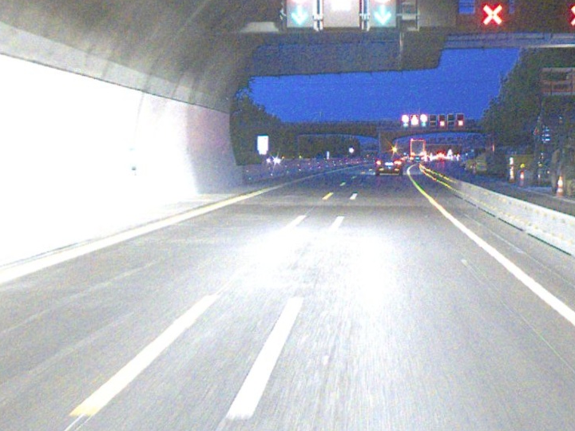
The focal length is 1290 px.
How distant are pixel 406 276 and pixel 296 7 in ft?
79.8

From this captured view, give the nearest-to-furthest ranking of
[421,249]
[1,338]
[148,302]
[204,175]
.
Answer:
[1,338] → [148,302] → [421,249] → [204,175]

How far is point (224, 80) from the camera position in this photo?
48.2 m

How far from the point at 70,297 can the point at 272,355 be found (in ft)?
15.6

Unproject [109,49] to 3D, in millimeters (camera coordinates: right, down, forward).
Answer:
(-3941, -3515, 28974)

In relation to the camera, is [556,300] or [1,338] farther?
[556,300]

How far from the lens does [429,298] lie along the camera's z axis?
1397cm

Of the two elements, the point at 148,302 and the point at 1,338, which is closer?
the point at 1,338

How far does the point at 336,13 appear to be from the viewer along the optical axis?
39401mm

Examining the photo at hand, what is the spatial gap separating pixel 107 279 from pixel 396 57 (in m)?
43.6

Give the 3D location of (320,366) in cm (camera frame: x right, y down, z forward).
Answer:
(25, 104, 944)

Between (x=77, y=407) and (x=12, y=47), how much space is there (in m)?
15.1

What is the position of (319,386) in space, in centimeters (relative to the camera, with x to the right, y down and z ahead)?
(21, 109, 868)

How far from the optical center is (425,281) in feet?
51.2

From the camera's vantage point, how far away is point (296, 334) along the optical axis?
11041 millimetres

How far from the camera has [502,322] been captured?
11826 millimetres

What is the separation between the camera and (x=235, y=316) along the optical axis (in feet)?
40.3

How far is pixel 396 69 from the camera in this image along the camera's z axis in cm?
5851

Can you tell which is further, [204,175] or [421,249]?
[204,175]

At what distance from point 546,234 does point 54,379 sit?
14.7m

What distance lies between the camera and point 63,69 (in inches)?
1018

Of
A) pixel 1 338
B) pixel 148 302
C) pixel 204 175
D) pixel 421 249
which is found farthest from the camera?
pixel 204 175

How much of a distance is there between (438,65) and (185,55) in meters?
21.4
